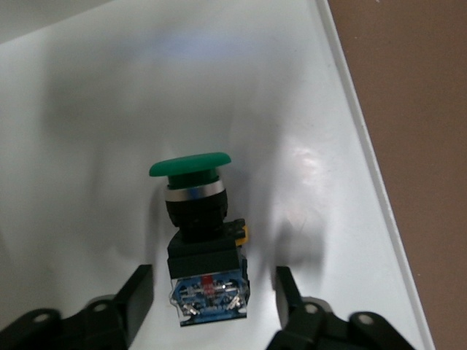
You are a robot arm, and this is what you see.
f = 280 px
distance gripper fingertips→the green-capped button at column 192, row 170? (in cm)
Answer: approximately 7.4 cm
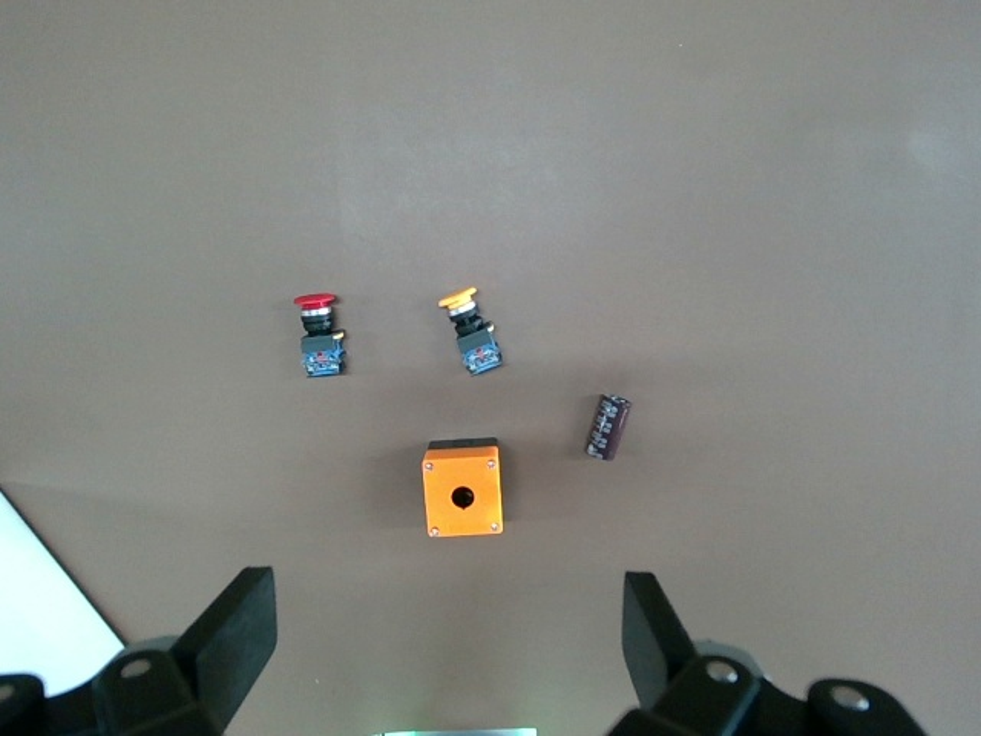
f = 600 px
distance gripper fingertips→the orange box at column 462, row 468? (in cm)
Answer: approximately 39.8 cm
